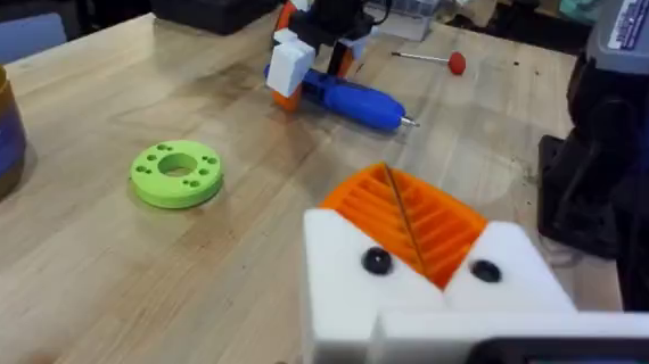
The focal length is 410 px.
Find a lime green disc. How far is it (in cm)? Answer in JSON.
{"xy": [175, 168], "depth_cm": 43.4}
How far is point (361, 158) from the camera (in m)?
0.484
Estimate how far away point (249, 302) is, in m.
0.321
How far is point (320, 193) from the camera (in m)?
0.429
